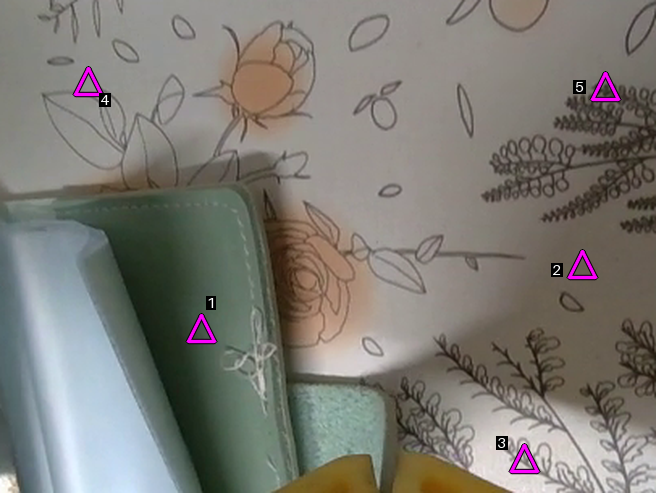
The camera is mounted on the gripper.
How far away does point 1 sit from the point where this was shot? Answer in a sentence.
Its depth is about 0.131 m.

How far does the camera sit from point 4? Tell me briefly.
Close to 0.139 m.

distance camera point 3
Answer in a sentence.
Point 3 sits about 0.109 m away.

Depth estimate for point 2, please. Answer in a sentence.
The camera is 0.099 m from point 2.

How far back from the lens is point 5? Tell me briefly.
About 0.092 m.

